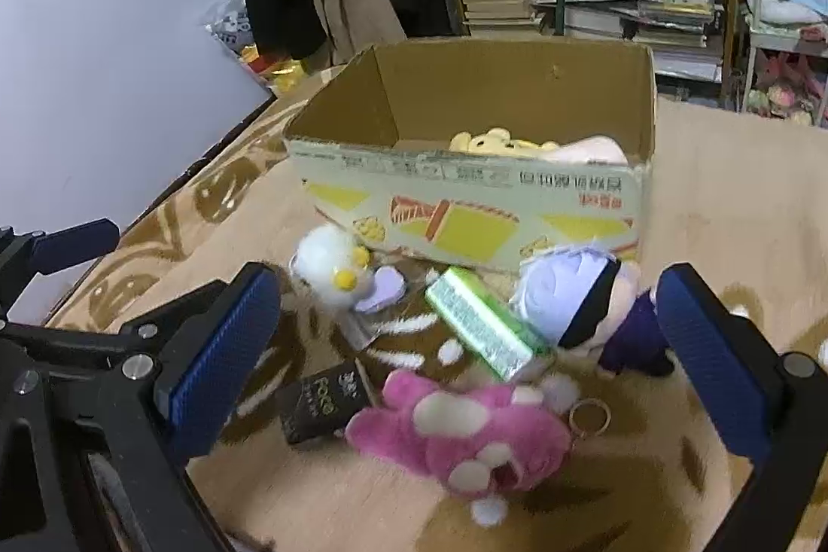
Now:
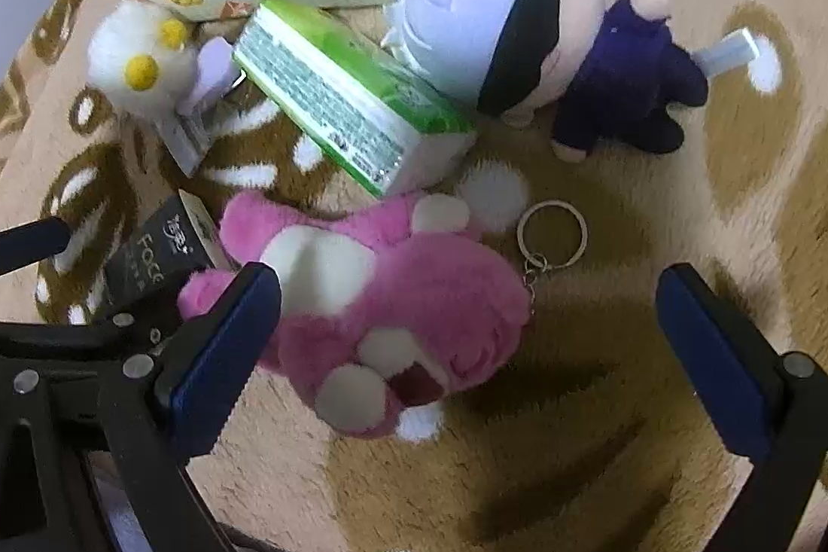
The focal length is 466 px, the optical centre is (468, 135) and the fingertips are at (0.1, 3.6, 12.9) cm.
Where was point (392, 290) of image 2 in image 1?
[501, 426]
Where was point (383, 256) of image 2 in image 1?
[496, 411]
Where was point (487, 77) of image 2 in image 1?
[566, 330]
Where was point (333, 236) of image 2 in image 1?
[465, 399]
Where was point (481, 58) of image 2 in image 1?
[565, 320]
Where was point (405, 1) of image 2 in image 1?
[526, 280]
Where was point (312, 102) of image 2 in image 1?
[475, 329]
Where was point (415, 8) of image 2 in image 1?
[534, 288]
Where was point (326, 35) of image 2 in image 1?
[487, 296]
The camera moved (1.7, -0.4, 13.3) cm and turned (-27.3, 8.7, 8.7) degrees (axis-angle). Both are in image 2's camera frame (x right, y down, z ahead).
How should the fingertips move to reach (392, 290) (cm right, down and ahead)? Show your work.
Same point in image 1: (501, 426)
Lens distortion: too large to triangulate
Estimated depth ≈ 11.8 cm
Right of the camera ≈ -2.0 cm
Down from the camera ≈ 4.1 cm
From the fingertips = (right, down, depth) − fingertips = (-2.0, 4.1, 11.8) − (0.1, 3.6, 12.9) = (-2.1, 0.5, -1.1) cm
Between the fingers? maybe
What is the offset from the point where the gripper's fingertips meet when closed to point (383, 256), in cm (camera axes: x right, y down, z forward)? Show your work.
Same point in image 1: (496, 411)
Lens distortion: too large to triangulate
Estimated depth ≈ 12.9 cm
Right of the camera ≈ -2.4 cm
Down from the camera ≈ 3.5 cm
From the fingertips = (right, down, depth) − fingertips = (-2.4, 3.5, 12.9) − (0.1, 3.6, 12.9) = (-2.5, -0.1, 0.0) cm
Between the fingers? maybe
